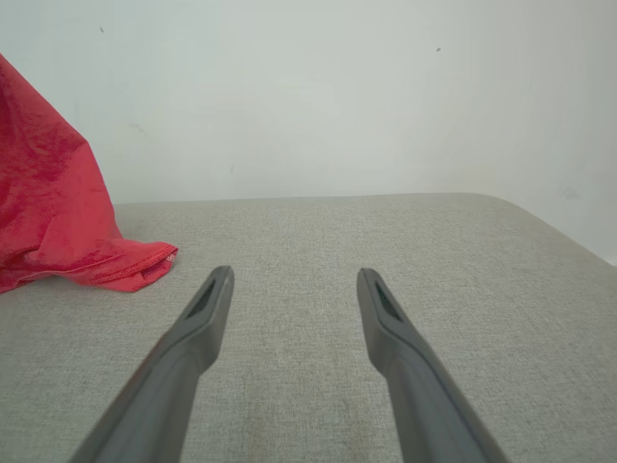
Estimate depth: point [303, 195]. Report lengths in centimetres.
~64.5 cm.
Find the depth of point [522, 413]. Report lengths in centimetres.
~18.1 cm.
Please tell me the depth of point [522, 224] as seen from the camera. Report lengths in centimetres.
~38.9 cm.
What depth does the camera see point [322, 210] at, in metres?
~0.406 m.
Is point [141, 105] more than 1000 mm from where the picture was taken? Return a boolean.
False
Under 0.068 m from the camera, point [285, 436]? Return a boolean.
False
